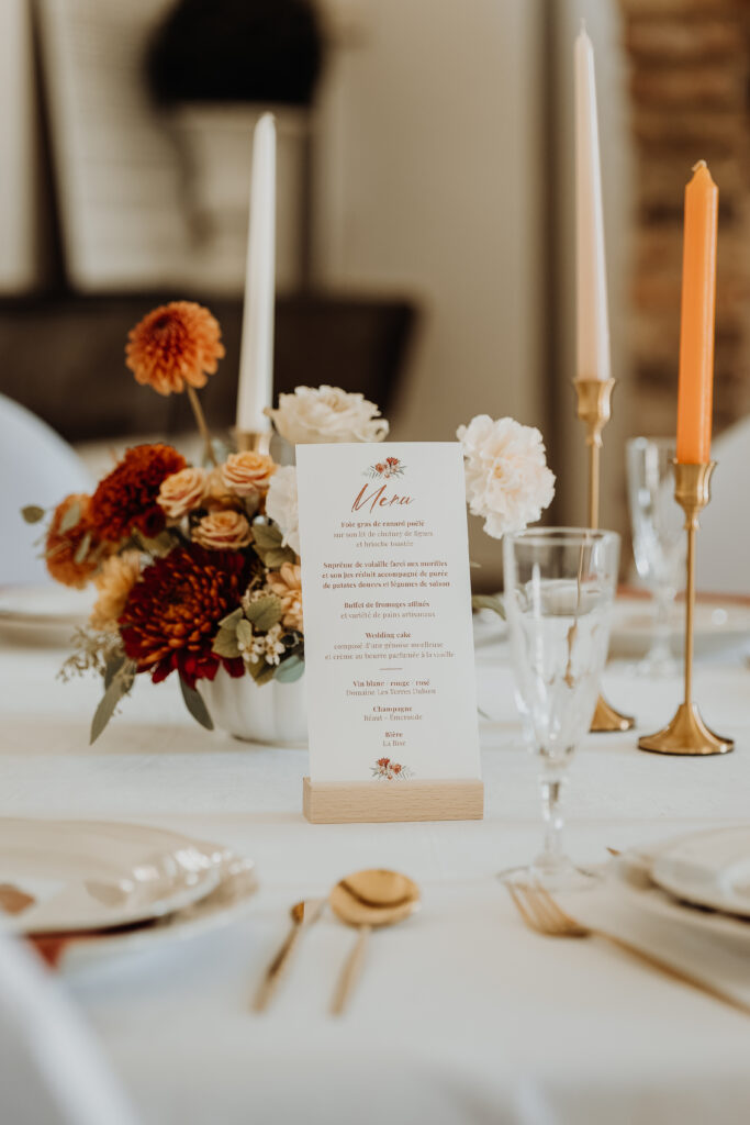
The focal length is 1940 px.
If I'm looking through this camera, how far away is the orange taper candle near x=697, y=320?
1.225 m.

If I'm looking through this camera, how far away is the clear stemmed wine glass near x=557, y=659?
0.991 m.

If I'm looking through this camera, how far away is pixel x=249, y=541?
1.218 m.

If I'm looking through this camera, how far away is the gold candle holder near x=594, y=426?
1.303 m.

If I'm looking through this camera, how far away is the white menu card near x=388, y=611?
1.149 m.

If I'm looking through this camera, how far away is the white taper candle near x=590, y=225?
1.281 m.

